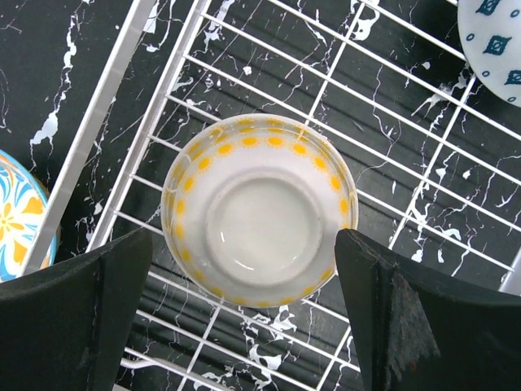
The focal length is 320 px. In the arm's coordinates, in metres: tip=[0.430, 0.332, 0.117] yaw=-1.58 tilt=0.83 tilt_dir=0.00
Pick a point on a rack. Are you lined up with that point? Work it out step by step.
Rack: at (164, 142)
Spot straight below the gripper: (243, 234)
Offset right in the picture: about -0.050 m
Offset up in the picture: about 0.049 m
Picture right, in the arm's axes = (cos(yaw), sin(yaw)) = (cos(-1.58), sin(-1.58)) = (-0.009, -1.000)
Picture up, in the arm's axes = (-sin(yaw), cos(yaw)) = (1.000, -0.009)
Move = offset right * picture right + offset up * picture up = -0.050 * (-0.009, -1.000) + 0.049 * (1.000, -0.009) = (0.049, 0.050) m
Target = tip + move = (0.430, 0.332) + (0.049, 0.050) = (0.479, 0.382) m
Distance to move = sqrt(0.049^2 + 0.050^2) = 0.070 m
Lined up (within 0.02 m)? 0.070 >= 0.02, so no
